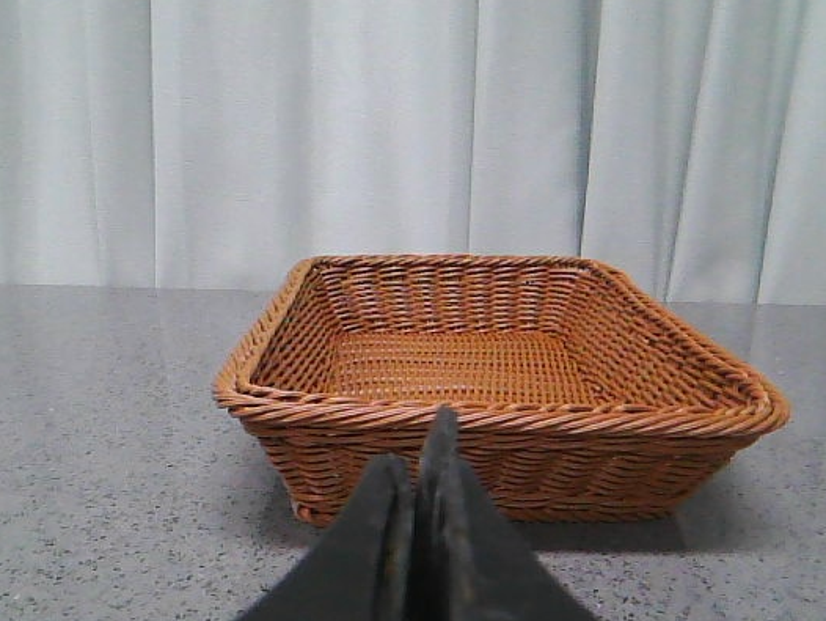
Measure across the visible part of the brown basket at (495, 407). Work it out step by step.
Real size ≈ 23.9 cm
Edge pixels: (214, 392), (770, 383)
Size in the image = √((770 − 214)² + (392 − 383)²) = 556 px
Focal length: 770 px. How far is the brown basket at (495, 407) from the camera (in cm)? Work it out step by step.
Distance from the camera = focal length × real size / size in the image = 770 × 23.9 / 556 = 33.1 cm
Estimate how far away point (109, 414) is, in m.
0.461
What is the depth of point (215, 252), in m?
0.783
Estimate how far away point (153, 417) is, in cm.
45.7
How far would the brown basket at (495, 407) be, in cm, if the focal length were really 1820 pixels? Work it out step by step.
Distance from the camera = focal length × real size / size in the image = 1820 × 23.9 / 556 = 78.2 cm
